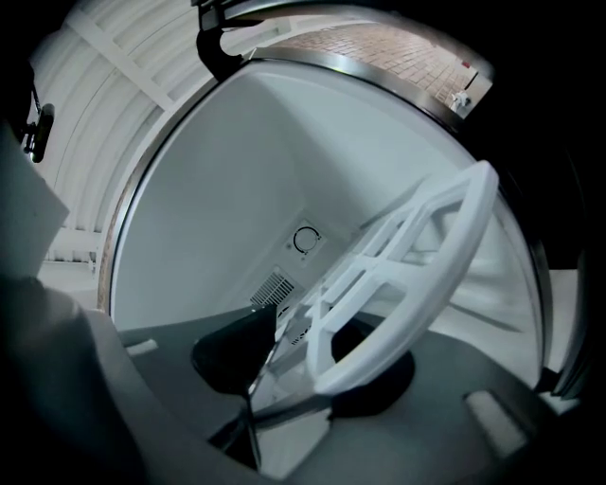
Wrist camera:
What distance separates point (240, 303) from the camera? Roughly is fine.
Answer: 256 millimetres
How far is point (338, 236) from where the picture was taken? Roughly is fine.
Answer: 231 millimetres
How far is point (284, 276) away from point (240, 303)? Roughly is fine.
Answer: 109 millimetres
need distance point (281, 256) to point (280, 239)
Roughly is fine.
Answer: 30 millimetres
Camera distance of point (281, 256)? Roughly is fine.
Answer: 250 millimetres
Looking at this photo, what's the depth of point (284, 276)? Roughly is fine.
Answer: 248 millimetres
